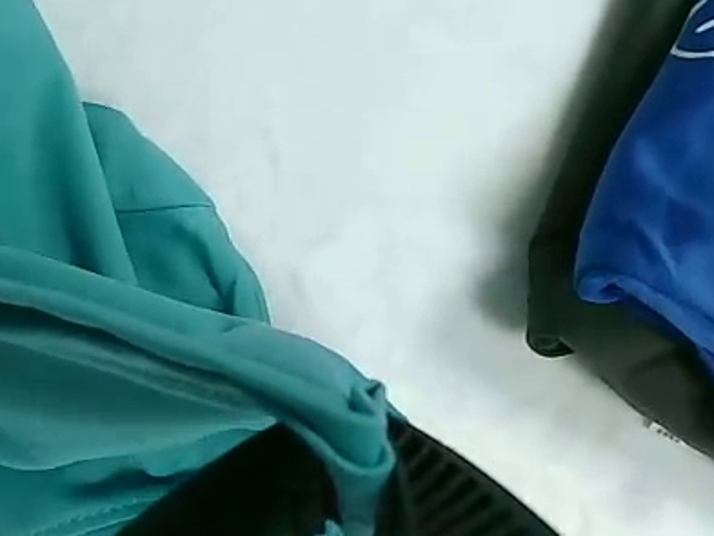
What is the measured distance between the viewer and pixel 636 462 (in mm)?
253

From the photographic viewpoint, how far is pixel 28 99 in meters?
0.212

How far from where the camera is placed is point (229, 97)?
252mm

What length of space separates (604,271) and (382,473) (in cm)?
10.8

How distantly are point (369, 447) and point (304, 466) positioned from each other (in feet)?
0.034

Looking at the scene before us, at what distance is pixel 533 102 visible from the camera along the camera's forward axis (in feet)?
0.874

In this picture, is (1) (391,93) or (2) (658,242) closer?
(2) (658,242)

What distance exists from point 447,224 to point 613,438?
8.6 cm

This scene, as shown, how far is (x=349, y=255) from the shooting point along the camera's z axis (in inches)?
9.83

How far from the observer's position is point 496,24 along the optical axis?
269 millimetres

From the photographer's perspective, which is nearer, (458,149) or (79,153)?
(79,153)

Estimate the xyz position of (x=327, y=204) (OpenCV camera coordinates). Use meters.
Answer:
(-0.009, -0.019, 0.251)

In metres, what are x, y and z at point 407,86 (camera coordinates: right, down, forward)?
(0.016, -0.057, 0.261)

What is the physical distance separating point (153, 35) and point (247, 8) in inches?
1.16

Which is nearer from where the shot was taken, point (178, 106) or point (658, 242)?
point (658, 242)

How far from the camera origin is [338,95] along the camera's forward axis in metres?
0.257

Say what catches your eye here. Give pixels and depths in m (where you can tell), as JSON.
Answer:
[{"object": "dark folded garment", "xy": [614, 206], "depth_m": 0.220}, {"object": "teal shirt", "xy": [17, 333]}]

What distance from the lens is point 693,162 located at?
0.736 ft
